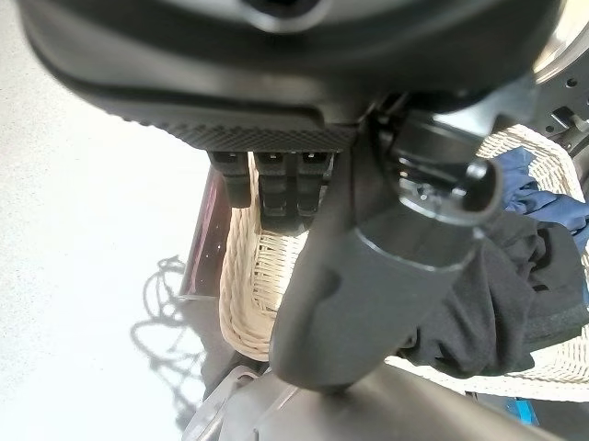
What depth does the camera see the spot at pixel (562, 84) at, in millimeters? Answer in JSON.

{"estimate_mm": 403}

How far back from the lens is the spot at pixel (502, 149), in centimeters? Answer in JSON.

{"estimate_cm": 44}

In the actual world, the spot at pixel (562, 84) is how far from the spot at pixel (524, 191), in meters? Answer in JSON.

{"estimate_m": 0.15}

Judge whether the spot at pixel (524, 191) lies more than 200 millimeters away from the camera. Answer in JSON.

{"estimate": true}

